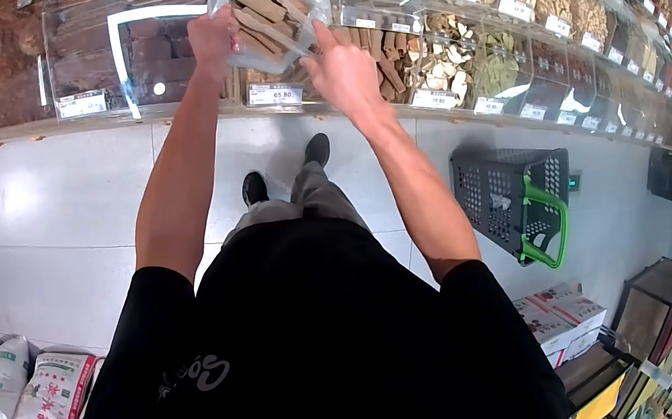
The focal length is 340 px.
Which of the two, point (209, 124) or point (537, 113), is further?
point (537, 113)

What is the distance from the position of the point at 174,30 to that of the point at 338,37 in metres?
0.264

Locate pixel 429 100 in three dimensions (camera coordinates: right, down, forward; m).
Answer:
(0.204, -0.232, 0.672)

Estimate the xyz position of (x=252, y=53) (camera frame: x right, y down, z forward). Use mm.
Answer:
(-122, -236, 453)

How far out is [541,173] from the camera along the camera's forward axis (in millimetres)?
1386

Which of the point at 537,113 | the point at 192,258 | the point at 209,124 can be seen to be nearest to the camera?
the point at 192,258

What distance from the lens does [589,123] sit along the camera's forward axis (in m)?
0.838

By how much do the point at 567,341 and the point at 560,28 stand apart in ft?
6.206

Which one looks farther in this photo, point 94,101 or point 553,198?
point 553,198

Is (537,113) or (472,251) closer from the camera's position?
(472,251)

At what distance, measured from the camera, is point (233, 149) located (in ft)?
4.248

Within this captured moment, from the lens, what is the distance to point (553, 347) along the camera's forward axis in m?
1.622

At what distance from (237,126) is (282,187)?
0.327m

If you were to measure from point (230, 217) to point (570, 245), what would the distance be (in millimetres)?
2652

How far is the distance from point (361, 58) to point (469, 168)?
116.2cm

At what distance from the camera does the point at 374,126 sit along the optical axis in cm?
39.3

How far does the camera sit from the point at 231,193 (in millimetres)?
1366

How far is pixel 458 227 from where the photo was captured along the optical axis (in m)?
0.396

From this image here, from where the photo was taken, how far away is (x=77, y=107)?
17.09 inches

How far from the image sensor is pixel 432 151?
1627 millimetres

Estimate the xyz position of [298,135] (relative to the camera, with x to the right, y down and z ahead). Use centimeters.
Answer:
(-15.7, -31.7, 139.1)

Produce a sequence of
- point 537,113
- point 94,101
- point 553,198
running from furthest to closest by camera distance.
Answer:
point 553,198 > point 537,113 > point 94,101

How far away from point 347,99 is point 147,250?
0.285 metres
